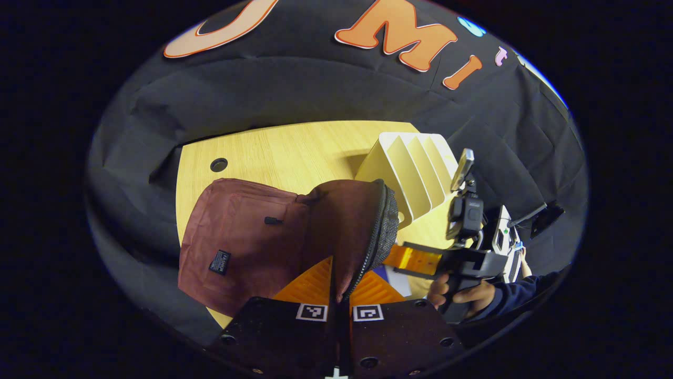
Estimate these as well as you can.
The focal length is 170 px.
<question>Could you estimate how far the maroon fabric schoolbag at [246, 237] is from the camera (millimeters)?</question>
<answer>252 mm</answer>
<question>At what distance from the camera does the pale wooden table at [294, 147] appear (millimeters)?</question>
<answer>485 mm</answer>
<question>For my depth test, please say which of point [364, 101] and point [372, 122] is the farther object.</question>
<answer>point [372, 122]</answer>
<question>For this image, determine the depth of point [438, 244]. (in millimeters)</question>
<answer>448 mm</answer>
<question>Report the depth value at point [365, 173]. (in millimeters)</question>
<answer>435 mm</answer>
